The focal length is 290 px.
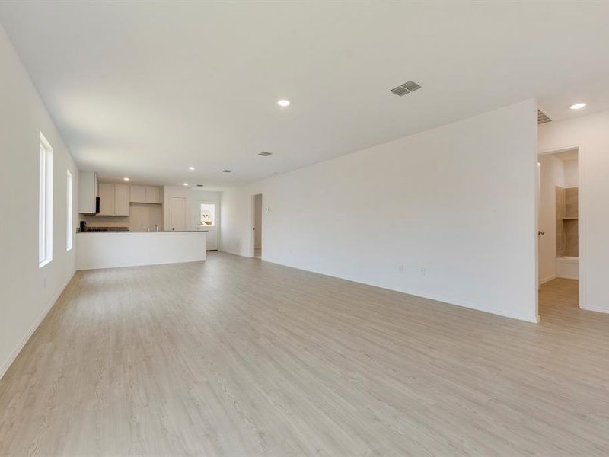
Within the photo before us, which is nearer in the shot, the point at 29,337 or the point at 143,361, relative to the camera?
the point at 143,361

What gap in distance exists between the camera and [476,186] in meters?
3.84

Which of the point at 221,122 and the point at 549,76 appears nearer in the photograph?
the point at 549,76

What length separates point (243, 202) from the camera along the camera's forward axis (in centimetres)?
1024

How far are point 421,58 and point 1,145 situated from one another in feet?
11.0

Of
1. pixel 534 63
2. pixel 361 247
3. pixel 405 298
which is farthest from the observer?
pixel 361 247

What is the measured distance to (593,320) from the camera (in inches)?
132

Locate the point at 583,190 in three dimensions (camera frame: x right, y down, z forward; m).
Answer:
(3.79, -0.51, 3.81)

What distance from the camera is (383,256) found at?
5106mm

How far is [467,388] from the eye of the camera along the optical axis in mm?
1954

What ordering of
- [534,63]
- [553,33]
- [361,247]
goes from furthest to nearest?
[361,247] > [534,63] > [553,33]

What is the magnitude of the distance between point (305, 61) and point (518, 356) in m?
3.18

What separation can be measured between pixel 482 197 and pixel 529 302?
1388mm

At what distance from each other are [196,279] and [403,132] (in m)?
4.80

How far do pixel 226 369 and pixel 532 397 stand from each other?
213 centimetres

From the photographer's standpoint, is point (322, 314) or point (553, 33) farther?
point (322, 314)

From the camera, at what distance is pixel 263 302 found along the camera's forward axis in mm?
4224

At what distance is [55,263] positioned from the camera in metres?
4.30

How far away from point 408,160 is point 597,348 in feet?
10.6

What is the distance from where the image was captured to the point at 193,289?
5024mm

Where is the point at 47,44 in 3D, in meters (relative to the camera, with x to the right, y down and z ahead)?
(-2.07, -1.48, 2.35)

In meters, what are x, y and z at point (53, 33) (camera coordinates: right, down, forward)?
(-1.90, -1.48, 2.21)

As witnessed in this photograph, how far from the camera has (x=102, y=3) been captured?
75.1 inches
